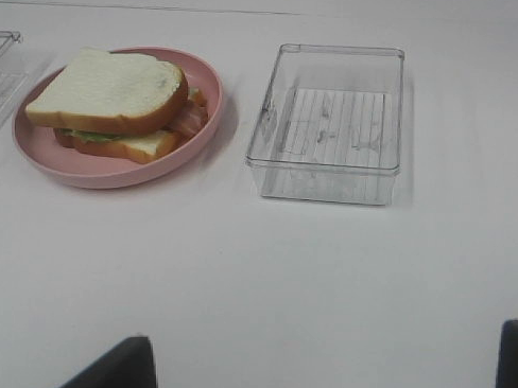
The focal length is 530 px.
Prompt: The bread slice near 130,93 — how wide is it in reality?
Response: It measures about 131 mm.

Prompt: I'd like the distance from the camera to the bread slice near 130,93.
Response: 502 mm from the camera.

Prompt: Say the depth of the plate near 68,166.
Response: The camera is 510 mm from the plate near 68,166.

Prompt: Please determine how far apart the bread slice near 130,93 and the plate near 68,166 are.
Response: I get 92 mm.

